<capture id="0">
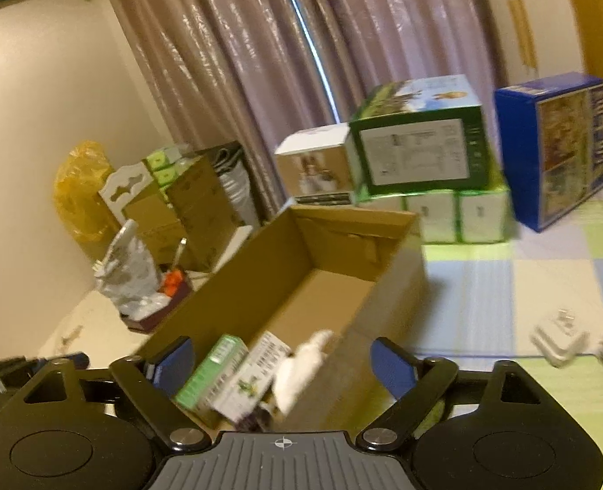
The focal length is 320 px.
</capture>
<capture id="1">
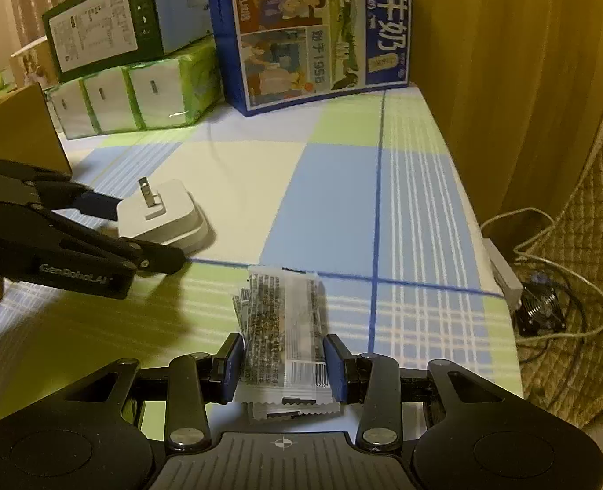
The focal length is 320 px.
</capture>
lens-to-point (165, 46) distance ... 32.0 centimeters
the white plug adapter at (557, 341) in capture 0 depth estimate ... 27.4 centimeters
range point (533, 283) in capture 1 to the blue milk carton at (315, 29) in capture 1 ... 62.0 centimeters
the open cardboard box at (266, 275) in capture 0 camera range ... 49.1 centimeters
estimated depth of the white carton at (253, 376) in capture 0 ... 37.9 centimeters
